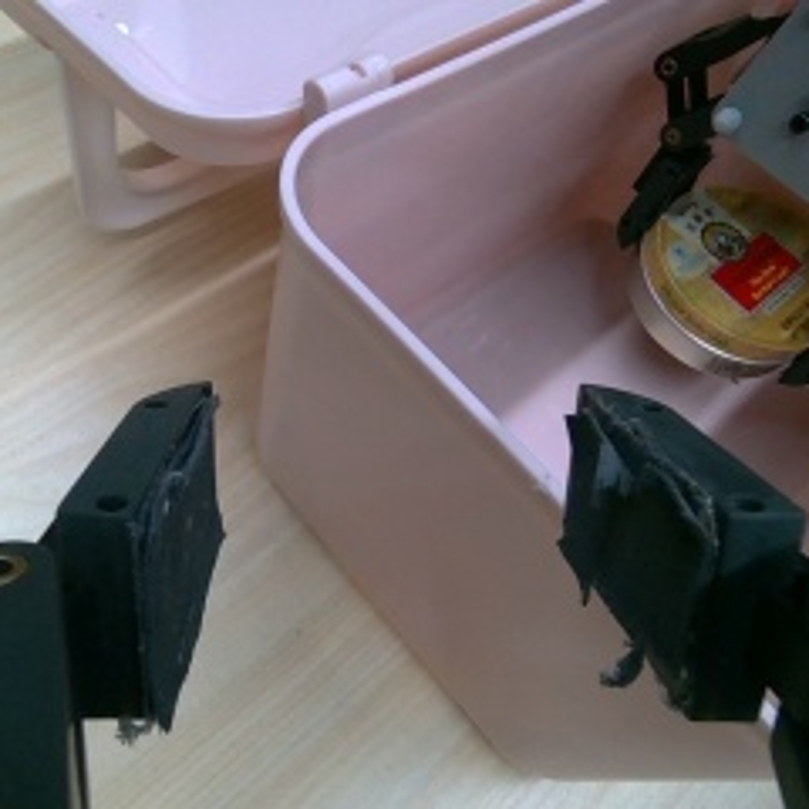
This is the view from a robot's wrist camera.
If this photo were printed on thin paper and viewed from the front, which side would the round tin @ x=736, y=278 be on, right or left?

Right

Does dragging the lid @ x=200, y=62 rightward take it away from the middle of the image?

No

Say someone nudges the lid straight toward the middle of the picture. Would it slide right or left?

Right

